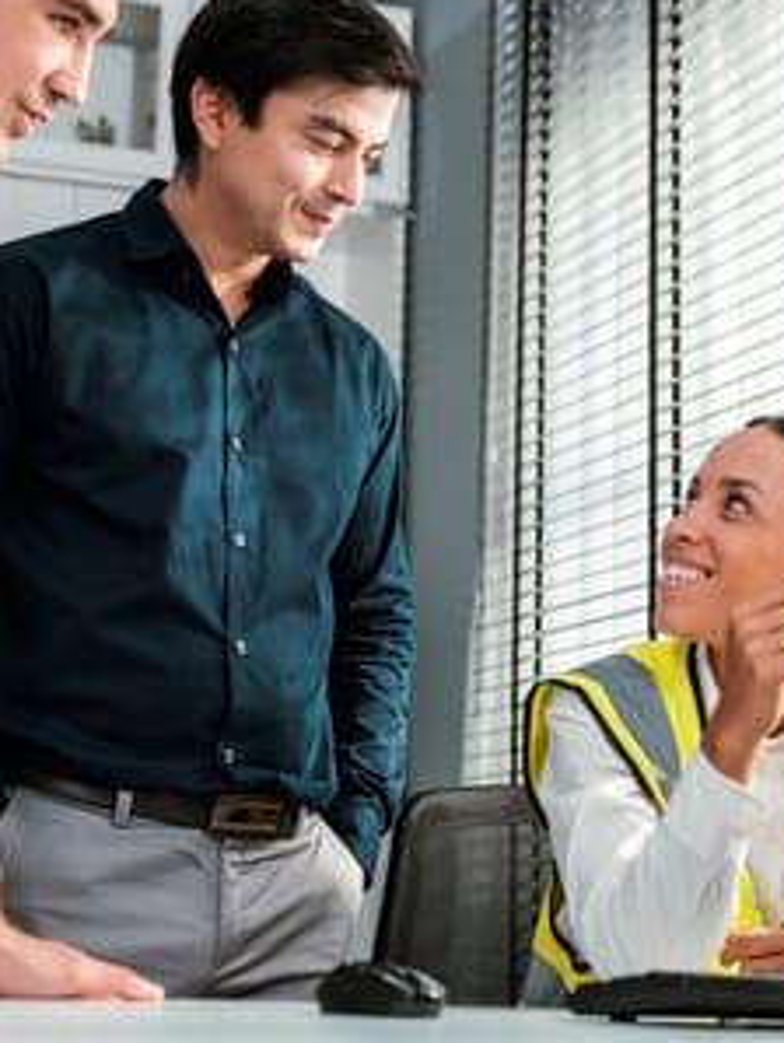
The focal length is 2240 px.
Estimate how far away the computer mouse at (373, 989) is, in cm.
118.1
